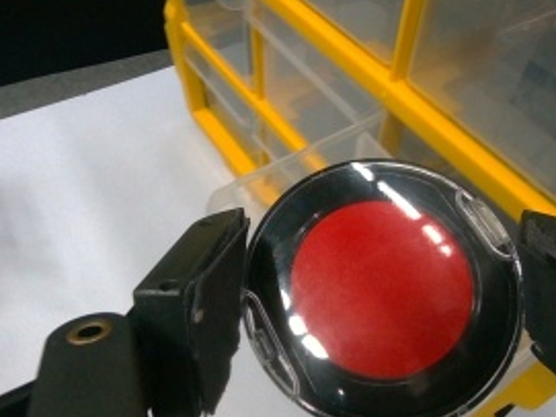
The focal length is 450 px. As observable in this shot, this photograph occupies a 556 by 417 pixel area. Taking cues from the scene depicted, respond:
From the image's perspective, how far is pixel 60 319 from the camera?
363mm

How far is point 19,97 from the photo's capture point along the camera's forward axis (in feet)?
4.650

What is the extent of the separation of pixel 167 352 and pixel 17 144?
481 mm

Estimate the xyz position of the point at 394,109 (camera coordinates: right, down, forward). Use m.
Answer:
(0.052, -0.044, 0.195)

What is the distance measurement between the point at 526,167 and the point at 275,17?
0.162m

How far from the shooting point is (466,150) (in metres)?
0.169

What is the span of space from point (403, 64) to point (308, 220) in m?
0.126

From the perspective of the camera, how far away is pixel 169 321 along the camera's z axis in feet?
0.223

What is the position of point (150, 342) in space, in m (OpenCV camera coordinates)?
(-0.019, 0.020, 0.070)

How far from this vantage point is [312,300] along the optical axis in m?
0.080

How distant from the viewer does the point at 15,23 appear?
1276 mm

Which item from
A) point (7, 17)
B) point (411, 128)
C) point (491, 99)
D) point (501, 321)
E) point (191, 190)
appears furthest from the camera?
point (7, 17)

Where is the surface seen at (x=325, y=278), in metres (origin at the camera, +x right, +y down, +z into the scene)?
(0.009, 0.013, 0.081)

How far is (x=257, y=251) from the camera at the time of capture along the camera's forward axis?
8.7cm

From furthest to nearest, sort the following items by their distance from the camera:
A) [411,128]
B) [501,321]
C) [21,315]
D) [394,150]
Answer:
[21,315]
[394,150]
[411,128]
[501,321]

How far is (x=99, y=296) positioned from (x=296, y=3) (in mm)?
270

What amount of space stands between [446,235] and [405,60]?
0.124 metres

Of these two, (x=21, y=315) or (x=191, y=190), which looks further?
(x=191, y=190)

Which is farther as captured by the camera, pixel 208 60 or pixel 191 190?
pixel 191 190

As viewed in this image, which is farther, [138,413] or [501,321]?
[501,321]

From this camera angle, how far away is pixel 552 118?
137 mm

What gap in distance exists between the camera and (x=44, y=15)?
1291 mm

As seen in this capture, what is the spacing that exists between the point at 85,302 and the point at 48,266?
5.1 cm
